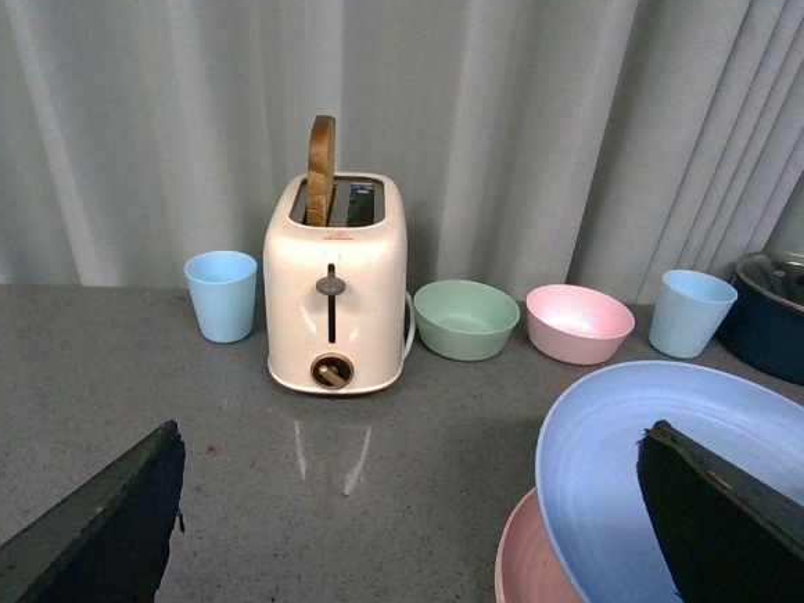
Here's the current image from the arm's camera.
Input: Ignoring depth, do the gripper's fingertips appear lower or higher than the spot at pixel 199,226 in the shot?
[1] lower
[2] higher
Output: [1] lower
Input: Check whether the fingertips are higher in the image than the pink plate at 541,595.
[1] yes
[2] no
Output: [1] yes
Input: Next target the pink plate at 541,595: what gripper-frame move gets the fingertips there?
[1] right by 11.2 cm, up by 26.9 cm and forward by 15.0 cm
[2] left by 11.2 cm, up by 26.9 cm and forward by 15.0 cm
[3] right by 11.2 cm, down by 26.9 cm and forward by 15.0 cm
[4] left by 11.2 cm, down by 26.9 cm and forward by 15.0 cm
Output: [3] right by 11.2 cm, down by 26.9 cm and forward by 15.0 cm
